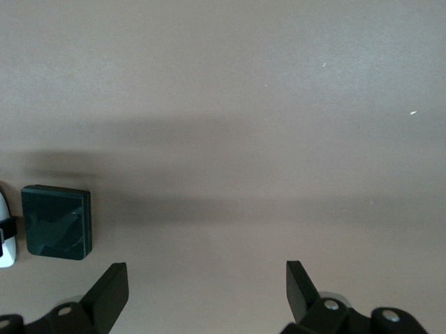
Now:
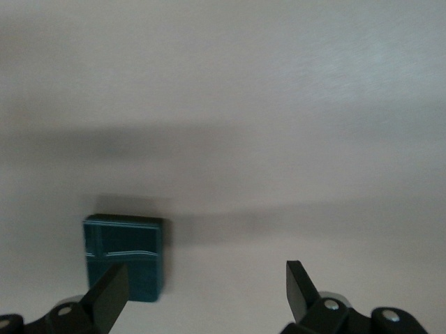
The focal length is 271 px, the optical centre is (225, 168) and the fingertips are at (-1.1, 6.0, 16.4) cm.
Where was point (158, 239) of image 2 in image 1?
[83, 207]
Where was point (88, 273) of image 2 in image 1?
[26, 237]
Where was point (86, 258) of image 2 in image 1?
[24, 222]
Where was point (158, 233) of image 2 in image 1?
[82, 203]
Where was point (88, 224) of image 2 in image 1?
[25, 192]
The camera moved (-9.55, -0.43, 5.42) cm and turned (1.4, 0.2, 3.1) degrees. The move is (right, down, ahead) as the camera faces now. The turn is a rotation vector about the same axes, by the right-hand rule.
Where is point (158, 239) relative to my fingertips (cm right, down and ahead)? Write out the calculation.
Match in image 1: (83, 207)
Lens distortion: small
Corrected for the turn = (83, 207) rotated by (-1.4, -0.2, -3.1) degrees = (84, 222)
Parallax in x = 84 - 158 = -74 px
Pixels from centre = 84 - 225 = -141 px
Depth = (focal length × move right - pixels from centre × move ahead) / parallax = (271 × (-9.55) - (-141) × 5.42) / (-74) = (-2588.05 - (-764.22)) / (-74) = -1823.83 / (-74) = 24.6 cm
Right of the camera = (x - centre x) × depth / focal length = (158 - 225) × 24.6 / 271 = -6.1 cm
Down from the camera = (y - centre y) × depth / focal length = (239 - 168) × 24.6 / 271 = 6.4 cm
Offset = (right, down, depth) - fingertips = (-6.1, 6.4, 24.6) - (-1.1, 6.0, 16.4) = (-5.0, 0.4, 8.2) cm
Between the fingers? no
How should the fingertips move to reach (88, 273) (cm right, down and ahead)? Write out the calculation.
Match in image 1: (26, 237)
Lens distortion: small
Corrected for the turn = (26, 237) rotated by (-1.4, -0.2, -3.1) degrees = (27, 255)
Parallax in x = 27 - 88 = -61 px
Pixels from centre = 27 - 225 = -198 px
Depth = (focal length × move right - pixels from centre × move ahead) / parallax = (271 × (-9.55) - (-198) × 5.42) / (-61) = (-2588.05 - (-1073.16)) / (-61) = -1514.89 / (-61) = 24.8 cm
Right of the camera ≈ -12.6 cm
Down from the camera ≈ 9.8 cm
Offset = (right, down, depth) - fingertips = (-12.6, 9.8, 24.8) - (-1.1, 6.0, 16.4) = (-11.5, 3.8, 8.4) cm
Between the fingers? no
